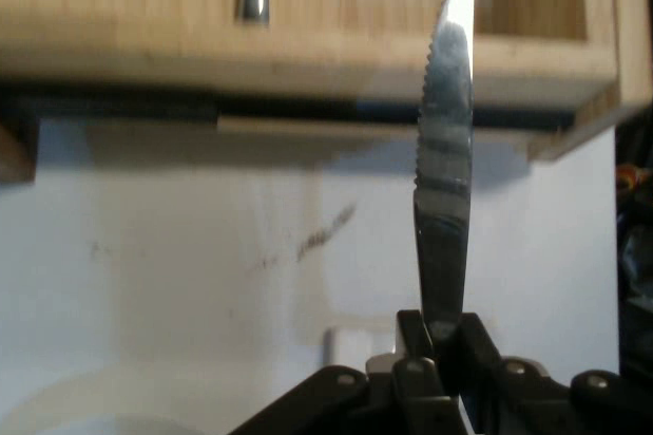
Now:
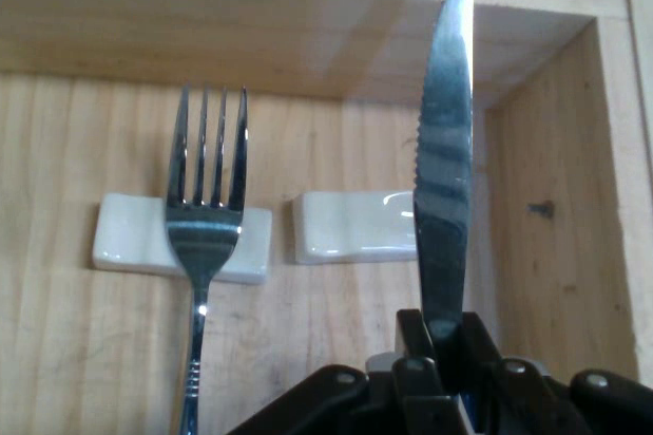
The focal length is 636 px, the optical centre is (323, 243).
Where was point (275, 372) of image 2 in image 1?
out of view
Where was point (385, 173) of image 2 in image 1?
out of view
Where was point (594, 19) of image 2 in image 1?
out of view
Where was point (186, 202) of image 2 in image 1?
out of view
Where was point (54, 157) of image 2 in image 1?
out of view
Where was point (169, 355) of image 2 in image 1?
out of view
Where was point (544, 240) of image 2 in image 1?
out of view
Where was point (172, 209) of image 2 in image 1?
out of view
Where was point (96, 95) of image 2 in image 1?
out of view
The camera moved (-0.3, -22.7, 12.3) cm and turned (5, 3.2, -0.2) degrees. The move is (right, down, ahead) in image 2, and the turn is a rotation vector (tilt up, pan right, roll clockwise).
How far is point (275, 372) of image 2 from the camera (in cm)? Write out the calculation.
Same point in image 1: out of view, so can't triangulate
Depth by eye ≈ 28.3 cm
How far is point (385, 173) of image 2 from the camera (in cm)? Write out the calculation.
Same point in image 1: out of view, so can't triangulate
Depth by eye ≈ 31.9 cm
